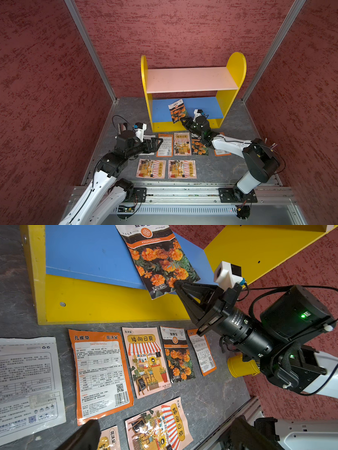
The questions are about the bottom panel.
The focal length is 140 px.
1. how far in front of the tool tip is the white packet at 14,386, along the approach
3.9 in
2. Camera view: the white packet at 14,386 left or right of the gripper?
left
